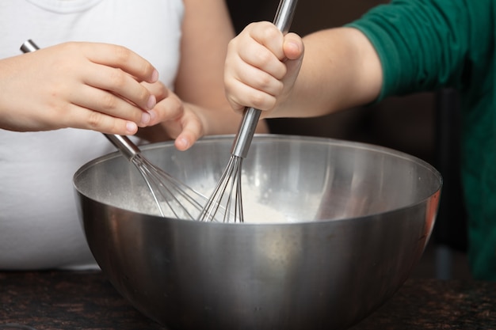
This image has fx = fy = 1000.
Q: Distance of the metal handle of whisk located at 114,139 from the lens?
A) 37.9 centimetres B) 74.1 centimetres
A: B) 74.1 centimetres
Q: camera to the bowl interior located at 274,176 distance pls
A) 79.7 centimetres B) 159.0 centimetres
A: A) 79.7 centimetres
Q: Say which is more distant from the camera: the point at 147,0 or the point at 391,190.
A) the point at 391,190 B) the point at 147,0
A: B) the point at 147,0
